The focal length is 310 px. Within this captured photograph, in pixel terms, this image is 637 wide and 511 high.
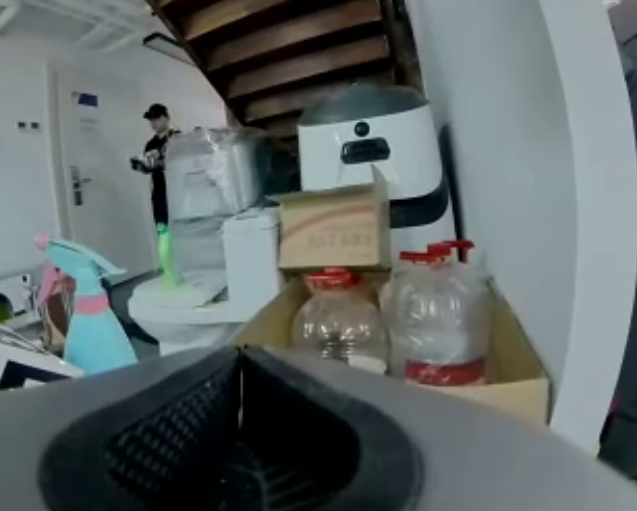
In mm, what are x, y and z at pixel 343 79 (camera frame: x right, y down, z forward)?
(207, -1176, 1956)

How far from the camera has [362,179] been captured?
102.8cm

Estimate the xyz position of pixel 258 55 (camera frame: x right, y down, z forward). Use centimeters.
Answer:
(-33.4, -122.4, 166.2)

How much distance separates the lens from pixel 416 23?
1.521m

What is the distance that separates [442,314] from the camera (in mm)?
741

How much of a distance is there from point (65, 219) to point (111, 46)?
1.621m

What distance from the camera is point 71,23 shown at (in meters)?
1.700

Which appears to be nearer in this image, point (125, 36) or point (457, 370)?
point (457, 370)

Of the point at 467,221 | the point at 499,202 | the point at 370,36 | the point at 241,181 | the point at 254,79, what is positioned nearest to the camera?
the point at 499,202

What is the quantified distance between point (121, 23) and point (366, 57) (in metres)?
1.964

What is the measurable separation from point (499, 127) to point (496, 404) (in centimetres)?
50.3

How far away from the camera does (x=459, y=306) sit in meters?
0.733

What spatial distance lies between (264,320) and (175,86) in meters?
3.263

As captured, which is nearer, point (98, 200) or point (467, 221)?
point (467, 221)

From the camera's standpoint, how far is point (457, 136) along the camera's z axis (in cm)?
110.4

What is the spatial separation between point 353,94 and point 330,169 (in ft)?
0.895

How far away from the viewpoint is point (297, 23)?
4.978 ft

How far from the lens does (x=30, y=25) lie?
138.2 cm

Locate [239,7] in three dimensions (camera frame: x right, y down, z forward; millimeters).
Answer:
(-385, -1353, 1359)

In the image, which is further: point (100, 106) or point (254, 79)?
point (100, 106)

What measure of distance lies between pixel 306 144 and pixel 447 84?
0.606 m

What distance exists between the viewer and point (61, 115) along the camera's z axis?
1.816 metres

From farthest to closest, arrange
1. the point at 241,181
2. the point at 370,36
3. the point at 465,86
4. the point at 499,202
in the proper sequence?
the point at 370,36, the point at 241,181, the point at 465,86, the point at 499,202
